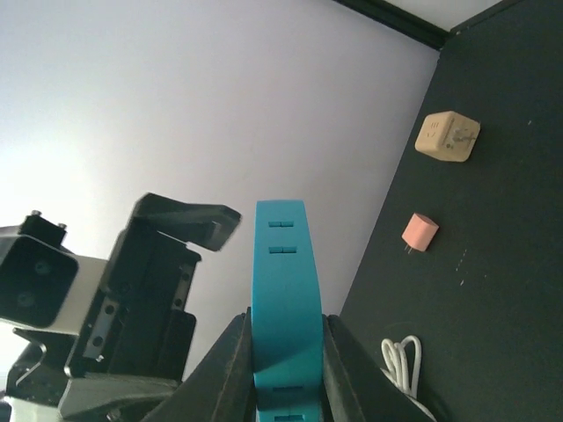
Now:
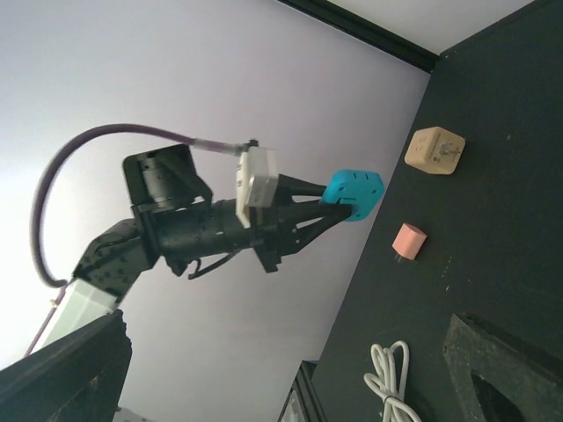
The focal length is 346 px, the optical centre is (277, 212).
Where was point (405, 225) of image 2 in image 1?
[415, 215]
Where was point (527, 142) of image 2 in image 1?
[551, 129]
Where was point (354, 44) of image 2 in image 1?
[358, 21]
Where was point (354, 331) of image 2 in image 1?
[362, 322]
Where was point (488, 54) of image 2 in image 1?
[506, 30]
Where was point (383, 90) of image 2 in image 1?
[390, 71]
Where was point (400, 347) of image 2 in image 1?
[412, 342]
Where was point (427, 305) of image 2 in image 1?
[440, 300]
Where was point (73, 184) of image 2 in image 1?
[69, 178]
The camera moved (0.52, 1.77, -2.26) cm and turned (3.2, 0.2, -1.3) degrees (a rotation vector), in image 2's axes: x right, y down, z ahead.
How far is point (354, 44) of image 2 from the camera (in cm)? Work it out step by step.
Match in image 1: (358, 21)
Lens distortion: small
Without the rotation = (358, 21) rotated by (-3.2, -0.2, 1.3) degrees = (358, 47)
Parallax in x = 358 - 354 = 4 px, too small to triangulate
Depth by eye ≈ 73.0 cm
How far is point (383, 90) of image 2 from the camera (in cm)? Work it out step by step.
Match in image 1: (390, 71)
Lens distortion: small
Without the rotation = (390, 71) rotated by (-3.2, -0.2, 1.3) degrees = (389, 96)
Parallax in x = 389 - 383 = 6 px, too small to triangulate
Depth by eye ≈ 75.2 cm
